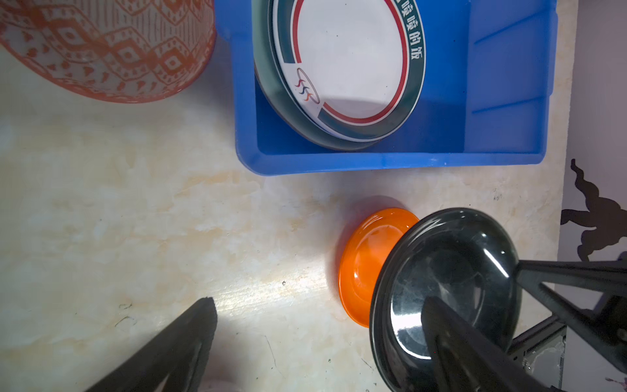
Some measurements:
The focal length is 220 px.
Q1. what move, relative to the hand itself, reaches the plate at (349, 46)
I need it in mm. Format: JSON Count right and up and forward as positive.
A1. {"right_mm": 40, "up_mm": 109, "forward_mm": 206}

